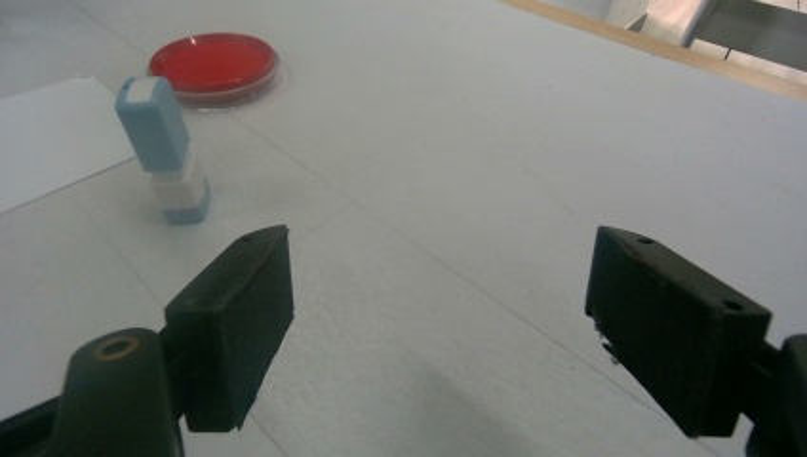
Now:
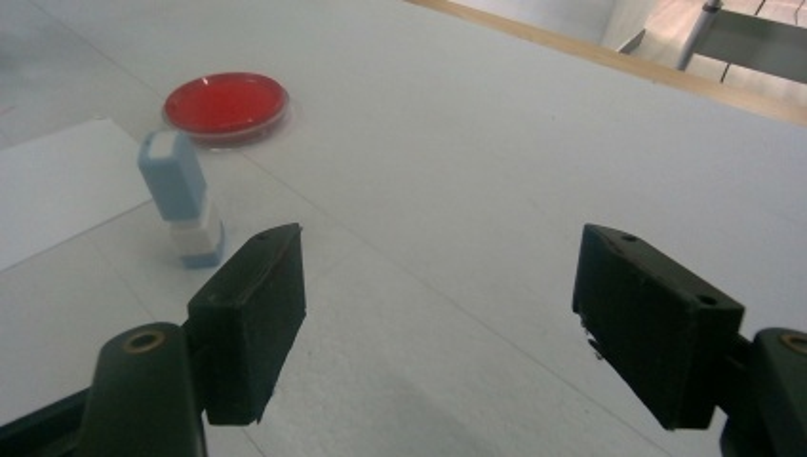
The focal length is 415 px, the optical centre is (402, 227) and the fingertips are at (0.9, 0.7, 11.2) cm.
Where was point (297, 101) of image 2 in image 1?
[289, 64]
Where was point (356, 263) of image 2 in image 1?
[344, 222]
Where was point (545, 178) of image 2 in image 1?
[540, 145]
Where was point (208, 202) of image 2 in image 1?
[192, 156]
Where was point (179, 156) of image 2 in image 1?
[159, 102]
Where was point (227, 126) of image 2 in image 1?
[214, 85]
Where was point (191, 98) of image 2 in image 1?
[177, 56]
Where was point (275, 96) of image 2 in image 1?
[264, 57]
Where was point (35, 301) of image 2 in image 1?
[13, 254]
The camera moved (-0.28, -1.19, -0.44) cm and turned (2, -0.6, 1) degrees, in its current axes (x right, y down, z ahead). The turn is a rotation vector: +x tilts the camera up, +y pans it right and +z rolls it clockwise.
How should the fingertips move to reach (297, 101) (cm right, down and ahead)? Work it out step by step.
Match in image 1: (289, 64)
Lens distortion: small
Without the rotation = (289, 64) rotated by (-2, 0.6, -1) degrees = (292, 83)
Parallax in y = 83 - 101 = -18 px
Pixels from centre = 83 - 227 = -144 px
Depth = (focal length * move down - pixels from centre * move ahead) / parallax = (415 * (-1.19) - (-144) * (-0.44)) / (-18) = (-493.85 - 63.36) / (-18) = -557.21 / (-18) = 31.0 cm
Right of the camera = (x - centre x) * depth / focal length = (297 - 402) * 31.0 / 415 = -7.8 cm
Down from the camera = (y - centre y) * depth / focal length = (101 - 227) * 31.0 / 415 = -9.4 cm
From the fingertips = (right, down, depth) - fingertips = (-7.8, -9.4, 31.0) - (0.9, 0.7, 11.2) = (-8.7, -10.1, 19.8) cm
Between the fingers? no
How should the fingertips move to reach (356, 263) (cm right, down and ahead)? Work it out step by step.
Match in image 1: (344, 222)
Lens distortion: small
Without the rotation = (344, 222) rotated by (-2, 0.6, -1) degrees = (348, 237)
Parallax in y = 237 - 263 = -26 px
Pixels from centre = 237 - 227 = 10 px
Depth = (focal length * move down - pixels from centre * move ahead) / parallax = (415 * (-1.19) - 10 * (-0.44)) / (-26) = (-493.85 - (-4.4)) / (-26) = -489.45 / (-26) = 18.8 cm
Right of the camera = (x - centre x) * depth / focal length = (356 - 402) * 18.8 / 415 = -2.1 cm
Down from the camera = (y - centre y) * depth / focal length = (263 - 227) * 18.8 / 415 = 1.6 cm
From the fingertips = (right, down, depth) - fingertips = (-2.1, 1.6, 18.8) - (0.9, 0.7, 11.2) = (-3.0, 0.9, 7.6) cm
Between the fingers? no
